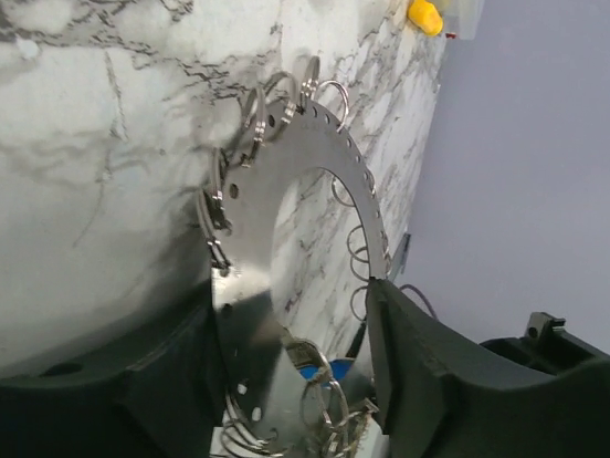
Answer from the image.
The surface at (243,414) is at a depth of 12.7 centimeters.
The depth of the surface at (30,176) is 7.5 centimeters.
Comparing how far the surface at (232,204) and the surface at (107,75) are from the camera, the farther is the surface at (232,204).
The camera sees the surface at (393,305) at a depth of 11.8 centimeters.
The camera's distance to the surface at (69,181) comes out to 8.2 centimeters.
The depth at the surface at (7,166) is 7.1 centimeters.
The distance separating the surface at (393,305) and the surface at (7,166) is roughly 9.1 centimeters.
